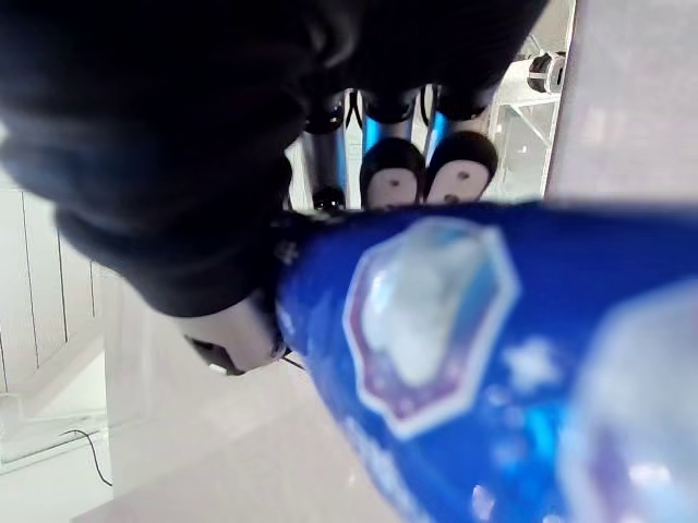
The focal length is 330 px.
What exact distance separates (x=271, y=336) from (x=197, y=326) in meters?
0.022

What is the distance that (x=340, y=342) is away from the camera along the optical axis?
7.0 cm

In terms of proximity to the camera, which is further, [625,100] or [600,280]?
[625,100]

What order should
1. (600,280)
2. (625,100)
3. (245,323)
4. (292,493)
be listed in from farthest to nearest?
1. (292,493)
2. (625,100)
3. (245,323)
4. (600,280)

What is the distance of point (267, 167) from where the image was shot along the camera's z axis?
0.209 ft

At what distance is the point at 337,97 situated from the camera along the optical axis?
2.85 inches

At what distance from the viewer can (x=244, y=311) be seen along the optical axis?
3.51 inches

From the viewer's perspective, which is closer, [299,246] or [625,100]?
[299,246]

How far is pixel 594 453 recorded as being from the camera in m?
0.044

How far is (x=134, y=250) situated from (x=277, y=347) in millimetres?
53

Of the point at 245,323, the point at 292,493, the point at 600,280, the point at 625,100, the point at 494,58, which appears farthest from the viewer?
the point at 292,493

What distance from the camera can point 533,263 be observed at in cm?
4.8

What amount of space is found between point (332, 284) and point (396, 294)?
0.055 ft

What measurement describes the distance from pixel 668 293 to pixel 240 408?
2.481 ft

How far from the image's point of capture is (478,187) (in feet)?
0.377

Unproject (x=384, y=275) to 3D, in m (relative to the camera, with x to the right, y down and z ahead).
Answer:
(0.008, 0.000, 0.062)

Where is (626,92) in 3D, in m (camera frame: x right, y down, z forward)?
(0.268, -0.169, 0.303)

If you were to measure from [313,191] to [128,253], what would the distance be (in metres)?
0.074

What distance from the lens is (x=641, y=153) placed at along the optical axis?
0.981 ft

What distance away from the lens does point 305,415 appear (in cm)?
58.7

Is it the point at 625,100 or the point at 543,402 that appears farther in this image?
the point at 625,100

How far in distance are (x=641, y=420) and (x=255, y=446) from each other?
74.7cm

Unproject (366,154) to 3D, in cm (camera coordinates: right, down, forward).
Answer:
(1.0, -4.2, 11.6)
